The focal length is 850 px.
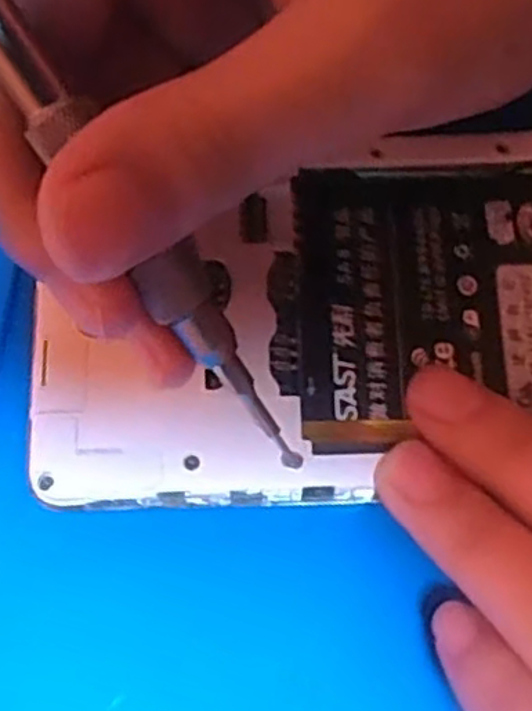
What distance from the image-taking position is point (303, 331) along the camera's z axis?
0.155 metres

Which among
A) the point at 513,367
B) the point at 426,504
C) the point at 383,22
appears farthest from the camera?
the point at 513,367

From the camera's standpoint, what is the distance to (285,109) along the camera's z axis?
0.111m

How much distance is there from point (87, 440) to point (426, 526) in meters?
0.058

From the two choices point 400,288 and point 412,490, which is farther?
point 400,288

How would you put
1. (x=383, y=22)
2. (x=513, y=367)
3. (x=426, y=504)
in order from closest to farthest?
1. (x=383, y=22)
2. (x=426, y=504)
3. (x=513, y=367)

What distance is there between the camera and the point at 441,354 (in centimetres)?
15.5

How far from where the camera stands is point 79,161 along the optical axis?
0.342 feet

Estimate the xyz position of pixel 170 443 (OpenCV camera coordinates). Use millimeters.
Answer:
(-16, 15, 145)

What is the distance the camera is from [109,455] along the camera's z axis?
0.145 meters

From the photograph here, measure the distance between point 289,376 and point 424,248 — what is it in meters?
0.038

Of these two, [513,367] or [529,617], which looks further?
[513,367]

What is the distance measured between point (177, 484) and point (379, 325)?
47 mm

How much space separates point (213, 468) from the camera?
0.145 m

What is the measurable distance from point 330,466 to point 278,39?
0.069 m

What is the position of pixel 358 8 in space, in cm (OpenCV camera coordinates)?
(1.2, -4.5, 11.1)

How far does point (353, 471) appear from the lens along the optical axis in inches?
5.68

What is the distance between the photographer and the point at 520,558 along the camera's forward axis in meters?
0.123

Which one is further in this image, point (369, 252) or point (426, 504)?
point (369, 252)

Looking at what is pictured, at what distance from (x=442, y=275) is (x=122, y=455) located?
68 mm

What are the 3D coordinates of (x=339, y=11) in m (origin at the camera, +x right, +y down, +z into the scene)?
(0.010, -0.045, 0.111)

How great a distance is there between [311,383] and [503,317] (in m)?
0.039

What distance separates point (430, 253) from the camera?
0.162 metres
